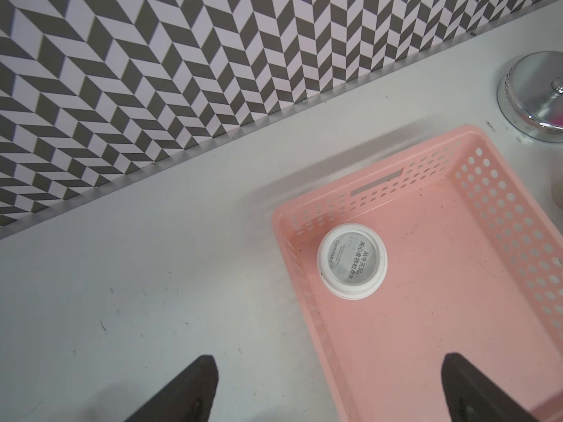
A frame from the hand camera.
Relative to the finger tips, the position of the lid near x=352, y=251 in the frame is higher.
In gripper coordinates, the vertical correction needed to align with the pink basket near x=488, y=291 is 11.2 centimeters down.
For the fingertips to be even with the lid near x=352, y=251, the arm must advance 14.3 centimeters.
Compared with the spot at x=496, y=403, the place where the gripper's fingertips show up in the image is higher.
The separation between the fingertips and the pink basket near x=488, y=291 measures 29.1 centimeters.
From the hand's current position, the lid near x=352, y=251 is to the right.
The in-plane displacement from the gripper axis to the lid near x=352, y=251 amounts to 3.8 centimeters right and 4.5 centimeters down.
